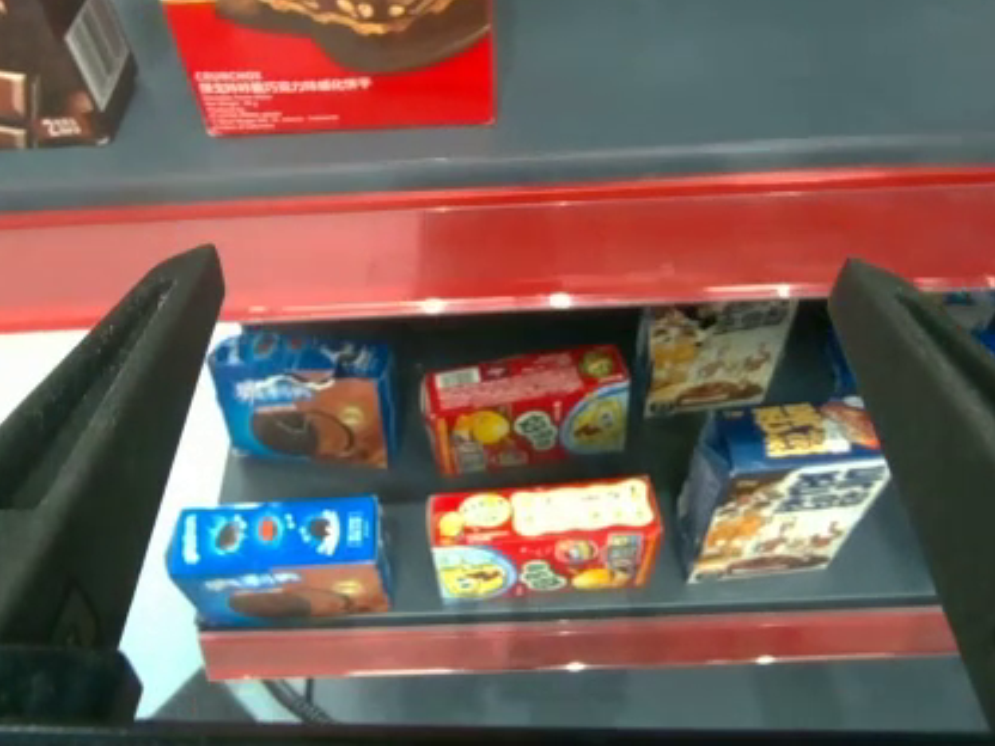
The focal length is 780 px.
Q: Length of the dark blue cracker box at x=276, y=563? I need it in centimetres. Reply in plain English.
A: Tip to tip, the dark blue cracker box at x=276, y=563 measures about 13.3 cm.
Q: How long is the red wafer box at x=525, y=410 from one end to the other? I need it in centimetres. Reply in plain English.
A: Taking its longest dimension, the red wafer box at x=525, y=410 measures about 14.6 cm.
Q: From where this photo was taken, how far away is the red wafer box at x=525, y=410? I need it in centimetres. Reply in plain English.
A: The red wafer box at x=525, y=410 is at a depth of 55.9 cm.
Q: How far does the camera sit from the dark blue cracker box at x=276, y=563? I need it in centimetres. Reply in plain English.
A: The depth of the dark blue cracker box at x=276, y=563 is 47.8 cm.
